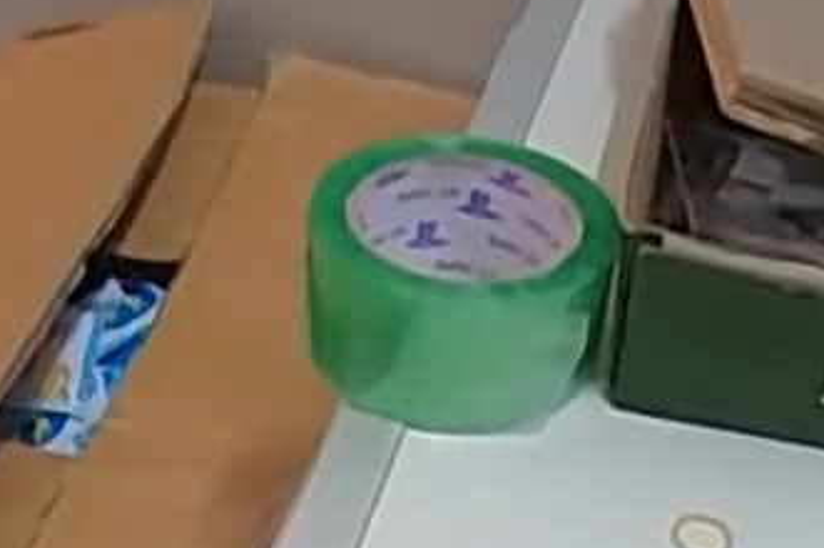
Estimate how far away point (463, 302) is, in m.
0.56
